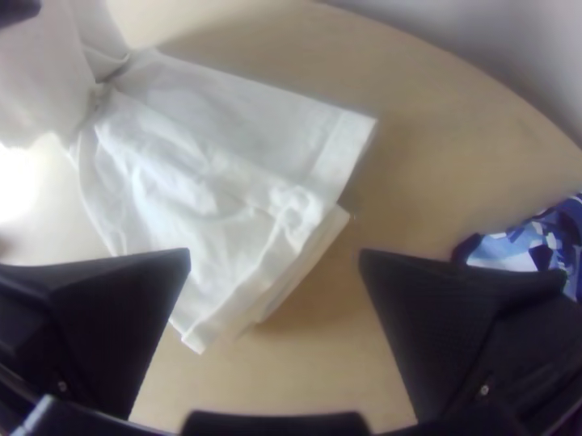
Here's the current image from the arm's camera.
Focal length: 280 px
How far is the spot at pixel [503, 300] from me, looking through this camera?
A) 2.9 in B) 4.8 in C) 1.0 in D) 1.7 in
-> D
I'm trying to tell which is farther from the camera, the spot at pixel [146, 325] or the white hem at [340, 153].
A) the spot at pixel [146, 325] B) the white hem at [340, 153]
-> B
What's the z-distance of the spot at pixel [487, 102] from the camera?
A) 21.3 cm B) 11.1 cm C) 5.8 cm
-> A
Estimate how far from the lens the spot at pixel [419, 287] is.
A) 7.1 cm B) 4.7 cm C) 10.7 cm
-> A
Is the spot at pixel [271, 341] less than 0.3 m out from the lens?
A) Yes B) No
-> A
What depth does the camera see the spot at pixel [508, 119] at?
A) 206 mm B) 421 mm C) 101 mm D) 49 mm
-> A
